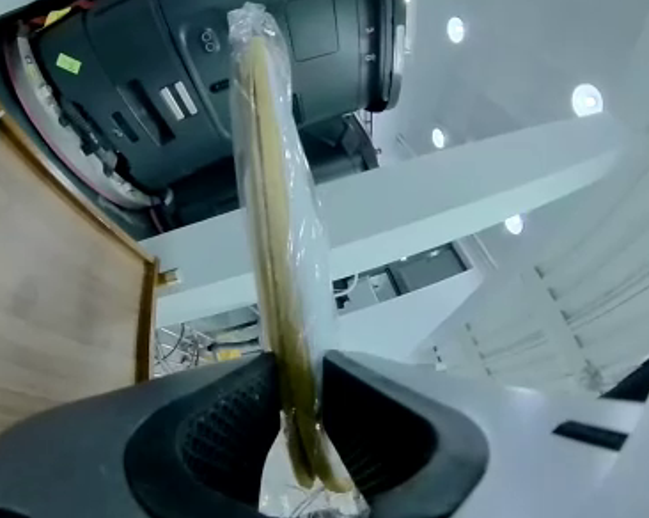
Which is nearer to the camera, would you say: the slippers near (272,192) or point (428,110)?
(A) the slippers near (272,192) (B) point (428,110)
(A) the slippers near (272,192)
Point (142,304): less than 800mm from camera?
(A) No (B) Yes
(B) Yes
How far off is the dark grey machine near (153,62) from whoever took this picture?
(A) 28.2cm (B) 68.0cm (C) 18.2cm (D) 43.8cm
(D) 43.8cm
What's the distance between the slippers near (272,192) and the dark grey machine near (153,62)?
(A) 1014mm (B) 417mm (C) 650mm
(C) 650mm
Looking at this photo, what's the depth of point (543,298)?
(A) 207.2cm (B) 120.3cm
(A) 207.2cm
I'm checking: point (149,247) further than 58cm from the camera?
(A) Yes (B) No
(A) Yes
